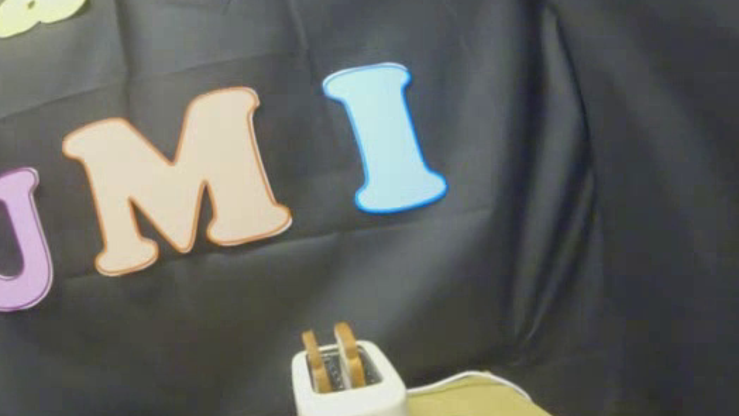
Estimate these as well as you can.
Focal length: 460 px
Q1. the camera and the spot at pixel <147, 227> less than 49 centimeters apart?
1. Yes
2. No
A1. 2.

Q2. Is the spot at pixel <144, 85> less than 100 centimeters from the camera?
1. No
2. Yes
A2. 2.

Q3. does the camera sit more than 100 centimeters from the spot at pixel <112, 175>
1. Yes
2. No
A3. 2.

